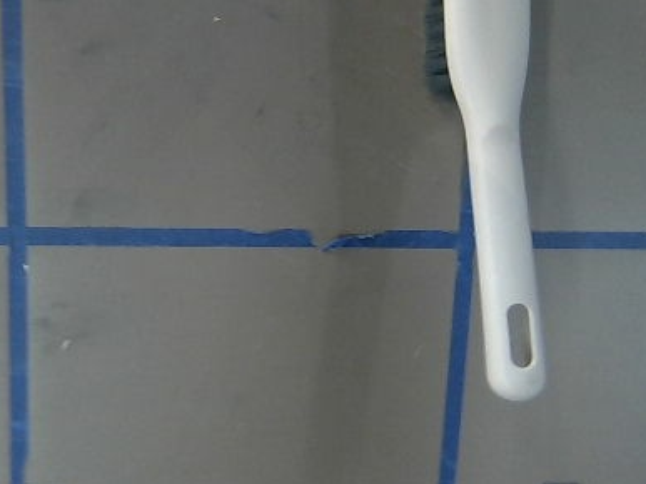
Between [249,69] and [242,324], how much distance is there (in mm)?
133

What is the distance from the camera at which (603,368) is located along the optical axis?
1.474 feet

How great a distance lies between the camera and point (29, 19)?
363 mm

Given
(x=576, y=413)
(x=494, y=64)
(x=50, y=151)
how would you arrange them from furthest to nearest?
(x=576, y=413), (x=50, y=151), (x=494, y=64)

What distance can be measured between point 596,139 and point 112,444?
0.996ft

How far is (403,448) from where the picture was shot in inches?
17.27

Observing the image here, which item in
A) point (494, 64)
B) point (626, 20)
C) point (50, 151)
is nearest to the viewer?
point (494, 64)

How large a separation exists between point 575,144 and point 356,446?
200 millimetres

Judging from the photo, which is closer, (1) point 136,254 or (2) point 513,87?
(2) point 513,87

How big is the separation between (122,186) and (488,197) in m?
0.178

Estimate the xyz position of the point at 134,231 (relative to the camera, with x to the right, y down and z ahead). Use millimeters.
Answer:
(-97, -6, 391)

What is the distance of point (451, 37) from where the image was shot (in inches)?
13.78

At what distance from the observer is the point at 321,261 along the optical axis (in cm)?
41.0

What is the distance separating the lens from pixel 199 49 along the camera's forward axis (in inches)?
14.92

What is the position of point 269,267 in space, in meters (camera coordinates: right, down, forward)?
(-0.028, 0.014, 0.406)

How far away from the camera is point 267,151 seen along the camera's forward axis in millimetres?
394

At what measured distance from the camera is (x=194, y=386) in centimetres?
41.2

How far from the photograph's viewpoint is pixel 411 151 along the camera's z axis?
407 mm

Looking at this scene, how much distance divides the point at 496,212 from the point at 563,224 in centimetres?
8.4

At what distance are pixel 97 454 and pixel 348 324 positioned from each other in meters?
0.152

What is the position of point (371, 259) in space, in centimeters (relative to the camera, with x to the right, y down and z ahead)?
(2.5, 0.9, 41.5)

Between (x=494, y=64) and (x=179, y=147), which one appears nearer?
(x=494, y=64)

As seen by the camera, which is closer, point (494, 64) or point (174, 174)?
point (494, 64)
